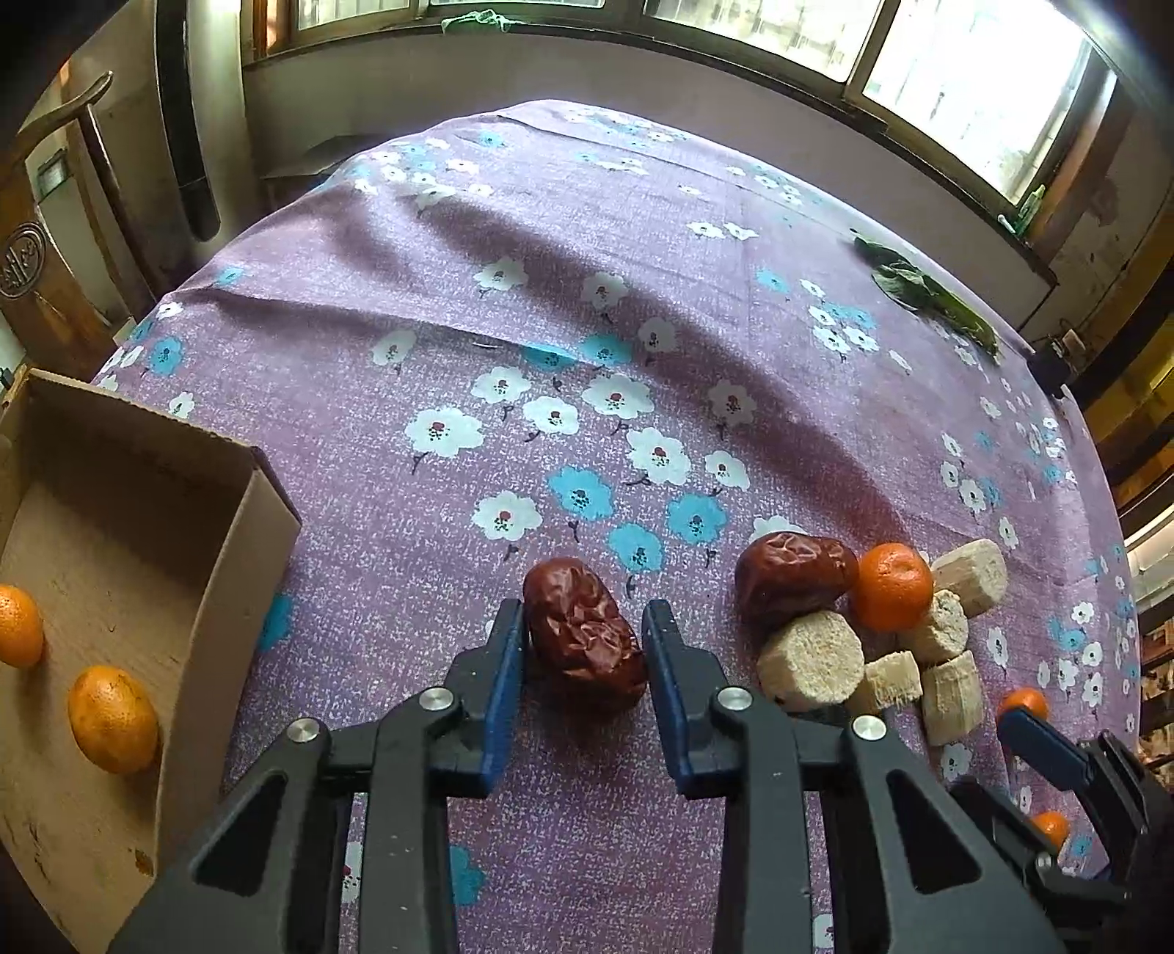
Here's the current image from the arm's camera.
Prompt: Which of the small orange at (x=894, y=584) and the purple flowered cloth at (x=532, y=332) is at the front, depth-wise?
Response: the small orange

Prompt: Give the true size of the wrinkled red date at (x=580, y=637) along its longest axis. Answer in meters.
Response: ~0.044 meters

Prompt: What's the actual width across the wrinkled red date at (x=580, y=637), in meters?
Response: ~0.024 meters

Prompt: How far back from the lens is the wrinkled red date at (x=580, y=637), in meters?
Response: ~0.105 meters

